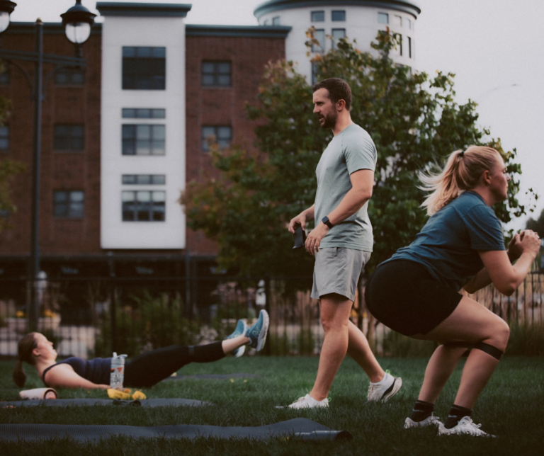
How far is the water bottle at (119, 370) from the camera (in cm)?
614.8
